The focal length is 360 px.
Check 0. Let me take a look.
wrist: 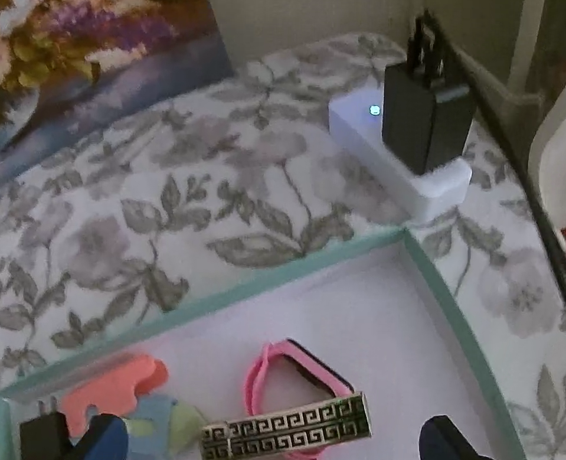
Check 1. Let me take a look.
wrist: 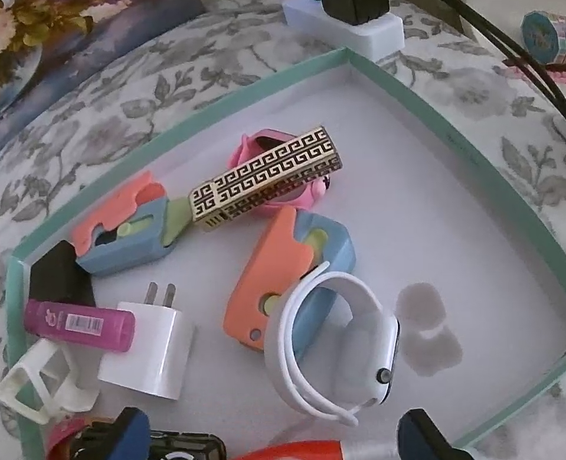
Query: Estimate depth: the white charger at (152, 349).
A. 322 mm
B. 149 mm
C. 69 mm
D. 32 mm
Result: B. 149 mm
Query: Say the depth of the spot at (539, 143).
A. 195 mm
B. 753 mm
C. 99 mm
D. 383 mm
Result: A. 195 mm
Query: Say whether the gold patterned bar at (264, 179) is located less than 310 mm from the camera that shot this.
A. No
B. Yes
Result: B. Yes
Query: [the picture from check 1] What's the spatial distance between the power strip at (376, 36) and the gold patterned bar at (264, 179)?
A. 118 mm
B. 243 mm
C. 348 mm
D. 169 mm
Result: D. 169 mm
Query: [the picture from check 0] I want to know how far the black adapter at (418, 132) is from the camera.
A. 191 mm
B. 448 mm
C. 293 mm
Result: A. 191 mm
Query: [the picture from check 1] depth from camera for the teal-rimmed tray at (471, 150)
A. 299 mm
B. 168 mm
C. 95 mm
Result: B. 168 mm
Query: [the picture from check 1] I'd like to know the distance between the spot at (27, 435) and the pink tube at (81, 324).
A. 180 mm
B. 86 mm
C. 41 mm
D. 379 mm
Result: B. 86 mm
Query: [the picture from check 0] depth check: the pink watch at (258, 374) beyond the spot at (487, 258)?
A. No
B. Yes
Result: A. No
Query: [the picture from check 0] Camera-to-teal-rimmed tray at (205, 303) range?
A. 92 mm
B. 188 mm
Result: B. 188 mm
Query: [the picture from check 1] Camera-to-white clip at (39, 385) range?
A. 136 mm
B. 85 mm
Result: A. 136 mm
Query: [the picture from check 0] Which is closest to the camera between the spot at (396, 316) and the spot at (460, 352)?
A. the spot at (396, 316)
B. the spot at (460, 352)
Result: B. the spot at (460, 352)
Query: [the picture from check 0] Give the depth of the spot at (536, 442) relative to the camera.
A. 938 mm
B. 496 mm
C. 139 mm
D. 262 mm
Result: C. 139 mm
